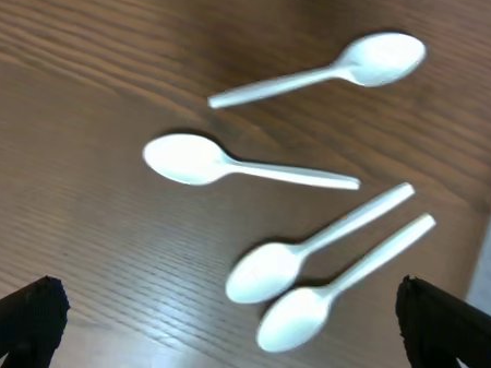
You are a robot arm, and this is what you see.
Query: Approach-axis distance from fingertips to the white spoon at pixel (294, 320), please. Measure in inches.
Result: Approx. 5.0 inches
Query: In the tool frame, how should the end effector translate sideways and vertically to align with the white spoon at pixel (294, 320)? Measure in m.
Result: 0.053 meters right; 0.154 meters down
